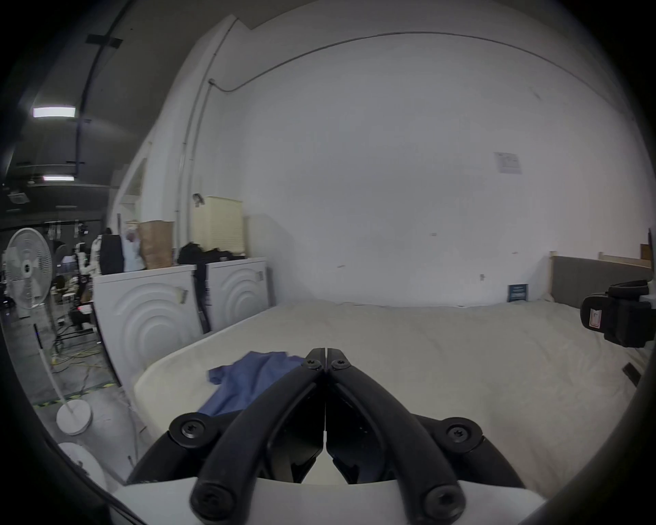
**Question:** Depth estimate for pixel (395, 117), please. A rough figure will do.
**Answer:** 111 cm.

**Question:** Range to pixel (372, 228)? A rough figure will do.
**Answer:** 127 cm.

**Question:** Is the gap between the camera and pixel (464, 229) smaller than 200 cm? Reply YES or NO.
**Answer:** YES.

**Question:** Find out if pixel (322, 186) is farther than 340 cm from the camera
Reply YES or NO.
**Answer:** NO.

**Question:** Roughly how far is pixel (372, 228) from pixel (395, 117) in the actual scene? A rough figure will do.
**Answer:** 88 cm.

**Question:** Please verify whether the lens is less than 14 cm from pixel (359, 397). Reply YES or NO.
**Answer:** YES.

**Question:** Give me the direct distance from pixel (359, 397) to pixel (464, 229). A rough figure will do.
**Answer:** 133 cm.

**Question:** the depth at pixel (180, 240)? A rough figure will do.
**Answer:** 153 cm.

